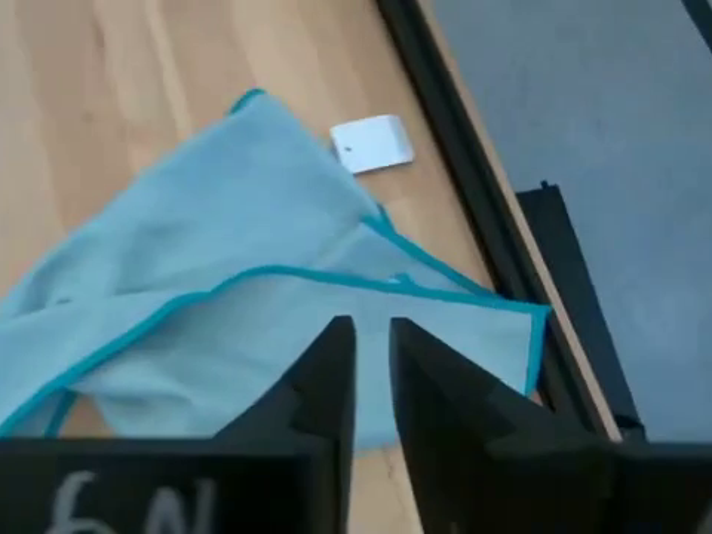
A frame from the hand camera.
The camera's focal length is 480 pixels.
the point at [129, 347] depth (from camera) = 27.0 cm
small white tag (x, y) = [373, 144]
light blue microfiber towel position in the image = [214, 282]
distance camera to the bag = not in the image
